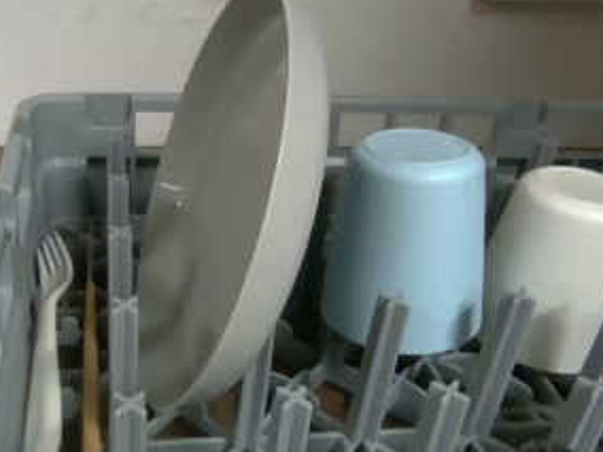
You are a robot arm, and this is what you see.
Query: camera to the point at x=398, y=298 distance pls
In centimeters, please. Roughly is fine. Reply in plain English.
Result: In this image, the depth of the point at x=398, y=298 is roughly 29 centimeters.
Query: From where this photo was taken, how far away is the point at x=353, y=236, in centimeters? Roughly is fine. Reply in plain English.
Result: The estimated depth of the point at x=353, y=236 from the camera is 31 centimeters.
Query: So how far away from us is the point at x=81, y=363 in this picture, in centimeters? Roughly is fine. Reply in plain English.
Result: From where the picture was taken, the point at x=81, y=363 is about 33 centimeters away.
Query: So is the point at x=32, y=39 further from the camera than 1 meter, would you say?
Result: No.
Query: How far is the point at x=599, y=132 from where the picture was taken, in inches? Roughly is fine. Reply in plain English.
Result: The z-distance from the camera to the point at x=599, y=132 is 21 inches.
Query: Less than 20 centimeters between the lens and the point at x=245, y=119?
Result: No.
